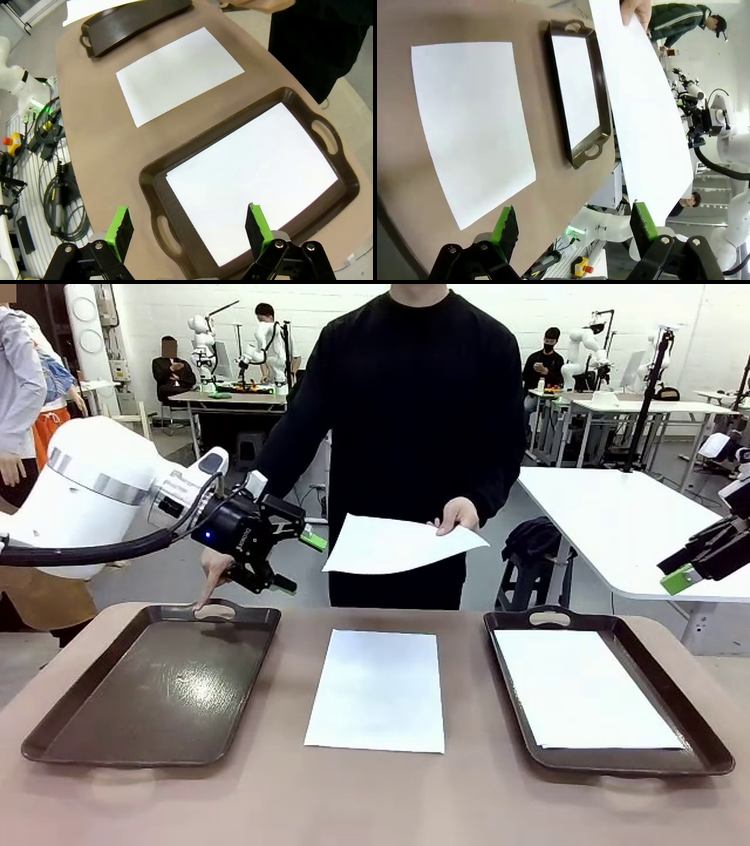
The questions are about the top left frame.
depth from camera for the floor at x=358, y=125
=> 114.5 cm
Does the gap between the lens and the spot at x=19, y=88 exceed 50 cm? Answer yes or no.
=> yes
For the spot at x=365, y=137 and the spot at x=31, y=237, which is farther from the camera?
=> the spot at x=365, y=137
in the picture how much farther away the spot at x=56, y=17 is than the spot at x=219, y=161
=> 233.6 cm
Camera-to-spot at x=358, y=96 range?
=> 121.0 cm
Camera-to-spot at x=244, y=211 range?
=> 37.7 cm
